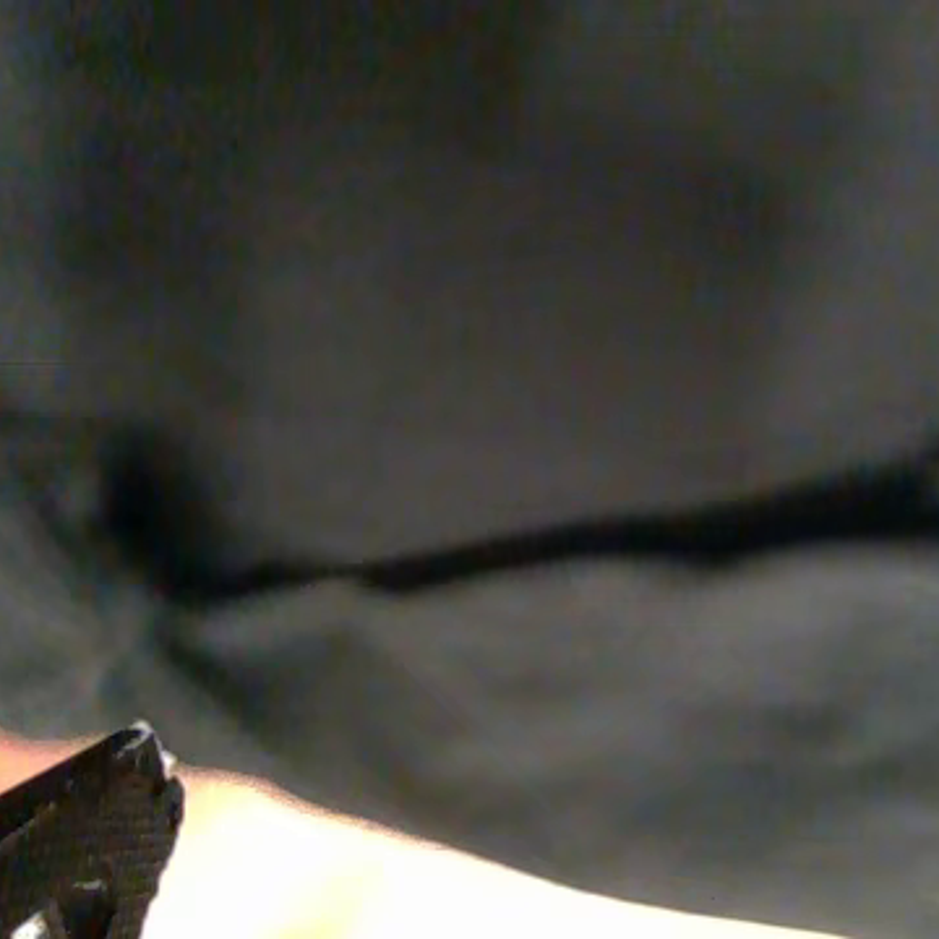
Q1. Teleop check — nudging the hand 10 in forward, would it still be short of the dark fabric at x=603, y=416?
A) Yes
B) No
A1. B)

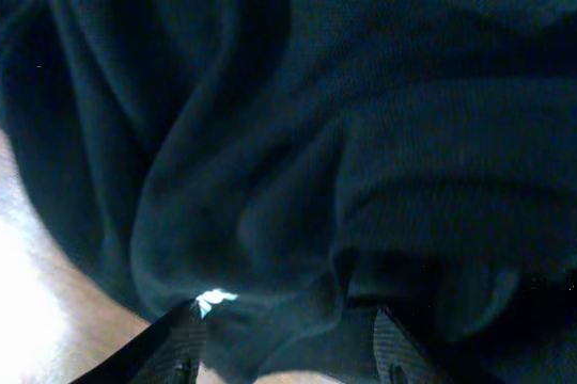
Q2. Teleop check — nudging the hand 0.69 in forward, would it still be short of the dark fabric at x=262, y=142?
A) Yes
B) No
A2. A)

